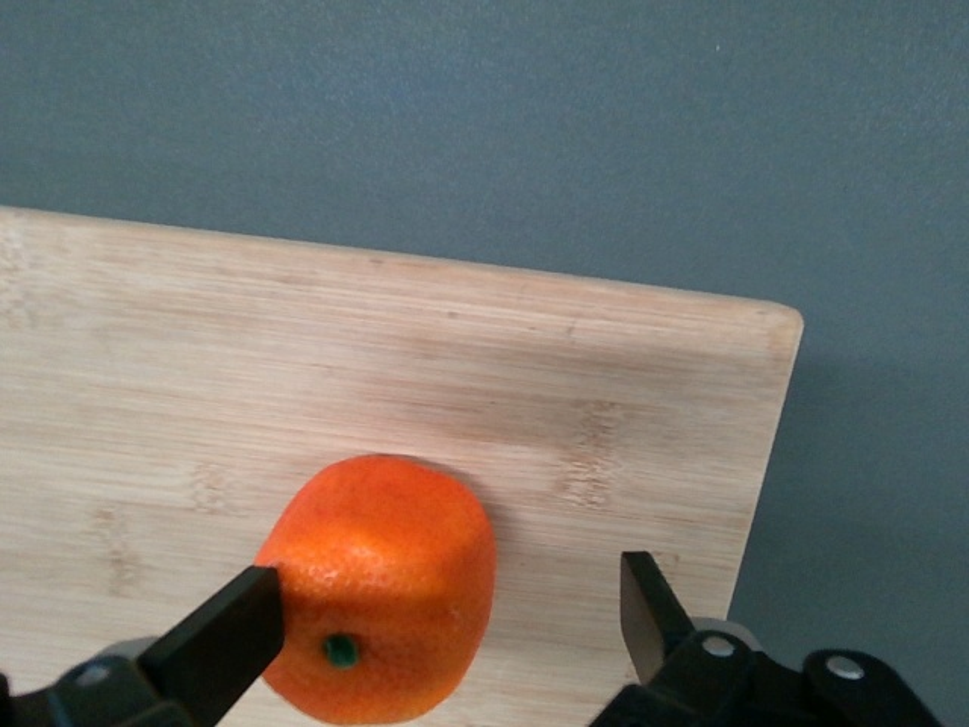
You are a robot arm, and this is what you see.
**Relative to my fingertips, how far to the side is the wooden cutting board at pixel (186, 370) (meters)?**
Maybe 0.085 meters to the left.

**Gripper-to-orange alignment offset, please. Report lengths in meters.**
Move 0.017 meters to the left and 0.017 meters up.

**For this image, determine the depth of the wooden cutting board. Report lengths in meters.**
0.184 meters, roughly.

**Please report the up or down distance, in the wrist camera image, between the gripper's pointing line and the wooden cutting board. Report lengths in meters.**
Just 0.060 meters up.

